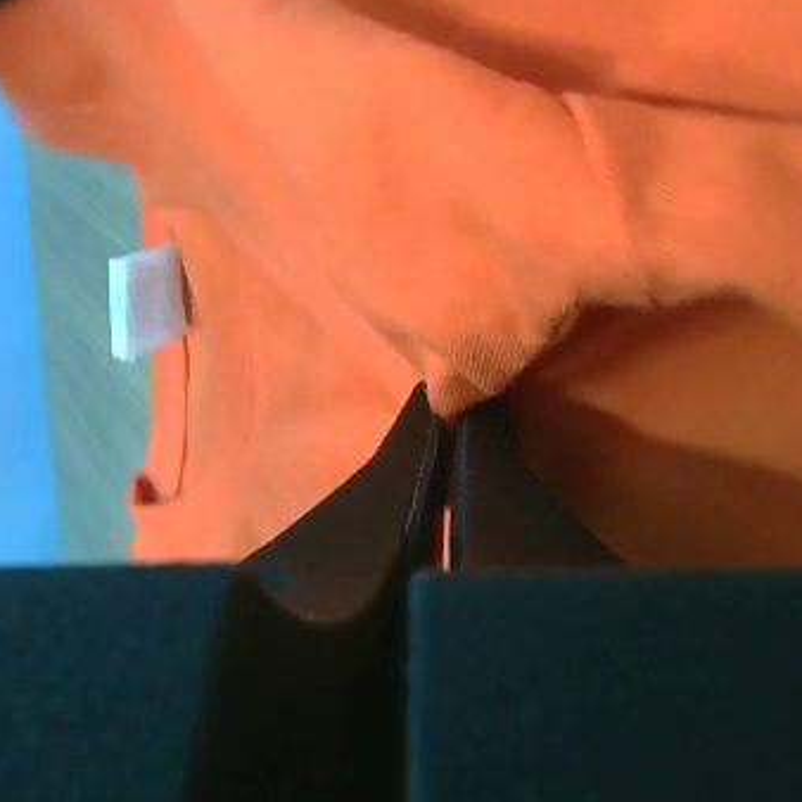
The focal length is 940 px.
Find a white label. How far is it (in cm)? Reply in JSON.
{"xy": [145, 288], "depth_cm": 24.6}
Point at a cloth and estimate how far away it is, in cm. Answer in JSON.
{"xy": [736, 88], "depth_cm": 10.2}
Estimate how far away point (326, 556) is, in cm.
8.2
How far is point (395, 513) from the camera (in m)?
0.09
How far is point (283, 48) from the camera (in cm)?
13.7
